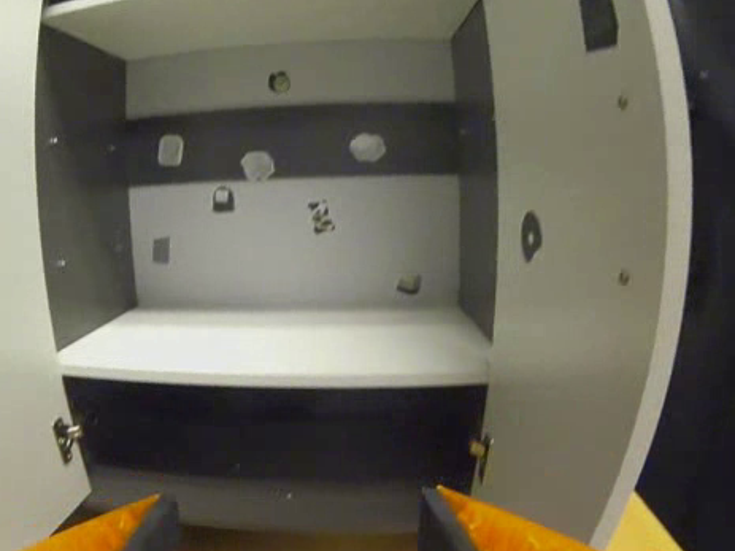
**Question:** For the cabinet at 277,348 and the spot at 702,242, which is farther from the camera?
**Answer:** the spot at 702,242

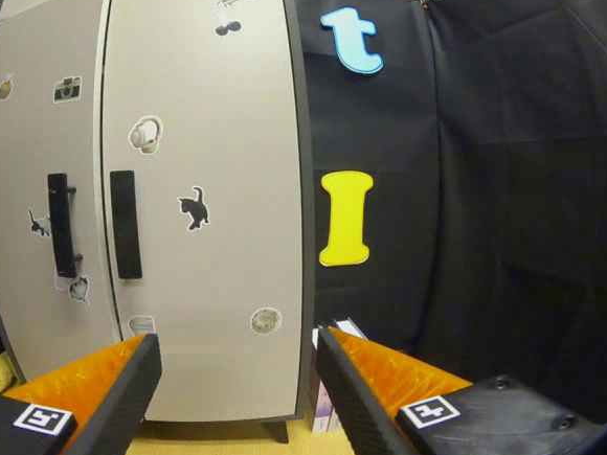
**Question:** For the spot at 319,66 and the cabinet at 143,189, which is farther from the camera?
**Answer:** the spot at 319,66

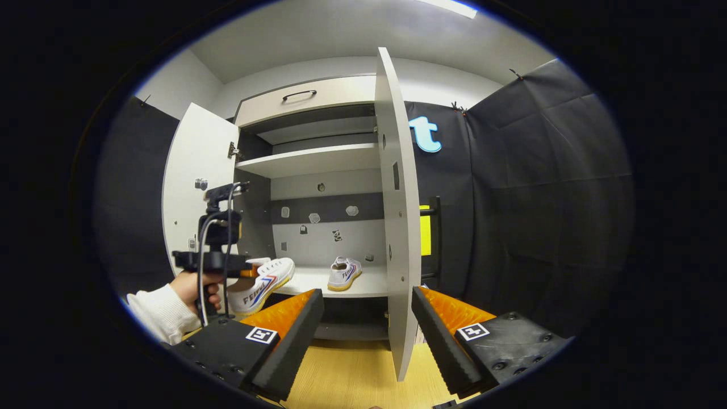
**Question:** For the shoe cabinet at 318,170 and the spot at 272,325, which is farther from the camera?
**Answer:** the shoe cabinet at 318,170

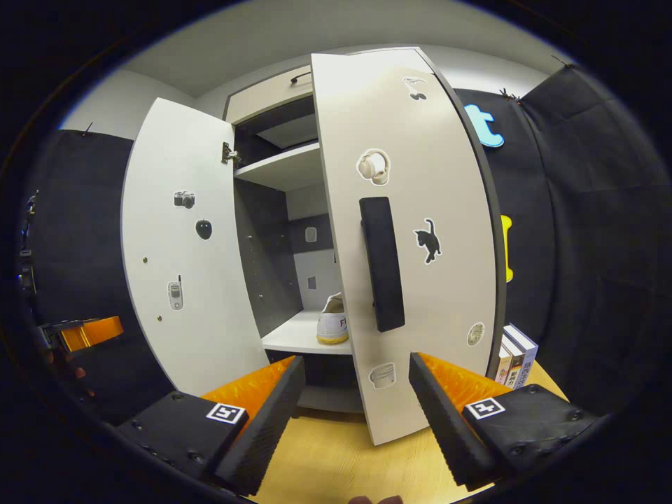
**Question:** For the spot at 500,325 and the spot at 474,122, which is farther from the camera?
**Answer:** the spot at 474,122

